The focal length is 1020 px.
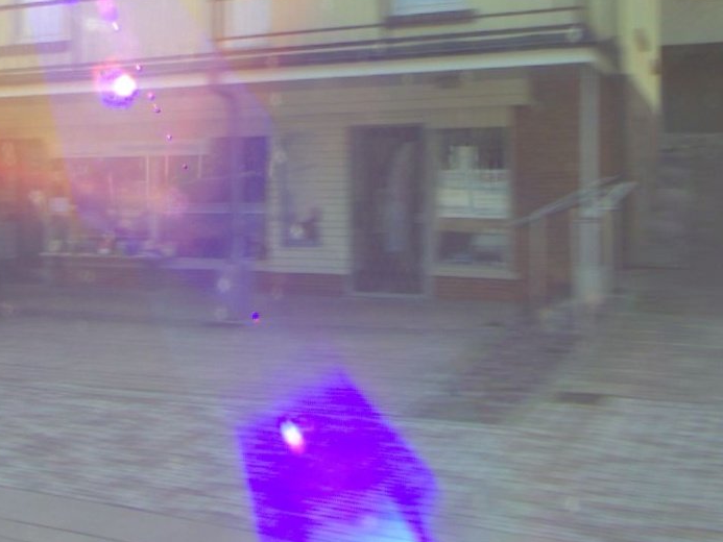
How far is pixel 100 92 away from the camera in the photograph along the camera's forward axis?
12.2 meters

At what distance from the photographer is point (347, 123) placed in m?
13.8

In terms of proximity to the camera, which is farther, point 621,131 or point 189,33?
point 189,33

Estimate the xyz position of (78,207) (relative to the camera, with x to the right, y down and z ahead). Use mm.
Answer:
(-5285, -1111, 18589)

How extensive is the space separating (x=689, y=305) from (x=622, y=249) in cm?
225

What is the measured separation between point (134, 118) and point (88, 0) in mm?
2309

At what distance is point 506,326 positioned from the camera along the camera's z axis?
1146 centimetres

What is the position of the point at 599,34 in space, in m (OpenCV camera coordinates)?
(2.61, -2.56, 11.92)

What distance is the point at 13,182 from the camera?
1628 cm

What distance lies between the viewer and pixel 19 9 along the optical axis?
1555 cm

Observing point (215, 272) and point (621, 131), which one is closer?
point (621, 131)

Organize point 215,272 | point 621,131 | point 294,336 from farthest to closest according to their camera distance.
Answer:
1. point 215,272
2. point 621,131
3. point 294,336

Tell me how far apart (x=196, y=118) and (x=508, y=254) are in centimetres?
449

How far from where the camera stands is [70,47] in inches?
593

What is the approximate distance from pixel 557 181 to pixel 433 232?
5.46 feet

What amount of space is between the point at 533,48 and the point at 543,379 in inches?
164

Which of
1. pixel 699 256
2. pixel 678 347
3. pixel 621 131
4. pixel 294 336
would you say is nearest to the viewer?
pixel 678 347

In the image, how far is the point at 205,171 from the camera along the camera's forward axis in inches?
694

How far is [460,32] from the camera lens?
1331 cm

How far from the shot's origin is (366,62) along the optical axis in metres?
11.1

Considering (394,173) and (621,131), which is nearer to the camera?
(621,131)

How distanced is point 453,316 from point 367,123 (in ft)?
9.58

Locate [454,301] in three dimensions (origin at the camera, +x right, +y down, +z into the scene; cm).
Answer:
(114, 36, 1366)
